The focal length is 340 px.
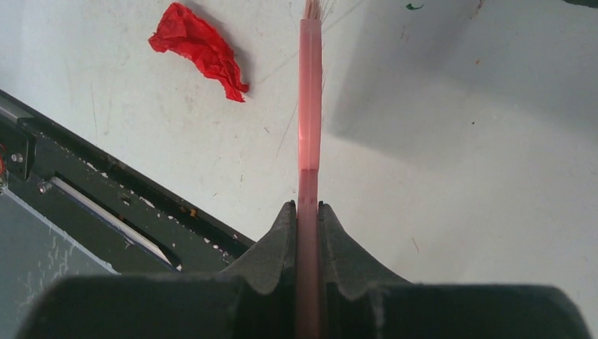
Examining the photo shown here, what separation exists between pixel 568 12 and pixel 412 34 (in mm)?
99

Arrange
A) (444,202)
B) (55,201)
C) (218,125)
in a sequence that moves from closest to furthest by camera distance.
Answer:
(444,202) → (218,125) → (55,201)

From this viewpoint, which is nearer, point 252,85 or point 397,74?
point 397,74

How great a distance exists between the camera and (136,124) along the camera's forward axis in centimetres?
39.1

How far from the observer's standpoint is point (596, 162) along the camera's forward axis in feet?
0.72

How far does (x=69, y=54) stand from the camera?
0.41 metres

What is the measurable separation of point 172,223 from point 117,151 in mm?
112

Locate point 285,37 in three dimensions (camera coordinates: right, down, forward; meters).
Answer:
(-0.012, -0.116, 0.297)

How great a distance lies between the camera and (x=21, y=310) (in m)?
0.57

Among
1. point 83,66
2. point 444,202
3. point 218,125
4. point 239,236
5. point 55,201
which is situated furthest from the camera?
point 55,201

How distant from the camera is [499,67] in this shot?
234 millimetres

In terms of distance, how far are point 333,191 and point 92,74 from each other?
321mm

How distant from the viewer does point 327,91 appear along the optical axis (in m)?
0.29

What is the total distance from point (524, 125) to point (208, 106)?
27.7 centimetres

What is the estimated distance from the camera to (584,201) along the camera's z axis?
0.23 m

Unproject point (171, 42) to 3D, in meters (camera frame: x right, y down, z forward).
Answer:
(-0.120, -0.119, 0.321)

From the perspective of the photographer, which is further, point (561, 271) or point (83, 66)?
point (83, 66)

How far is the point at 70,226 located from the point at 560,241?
21.94 inches

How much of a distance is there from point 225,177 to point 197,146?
46 millimetres

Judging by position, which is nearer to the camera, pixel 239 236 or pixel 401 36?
pixel 401 36

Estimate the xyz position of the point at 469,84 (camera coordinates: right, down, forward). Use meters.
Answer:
(0.126, -0.063, 0.244)

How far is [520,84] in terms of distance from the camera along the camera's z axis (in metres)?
0.23

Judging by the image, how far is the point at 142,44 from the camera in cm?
36.6
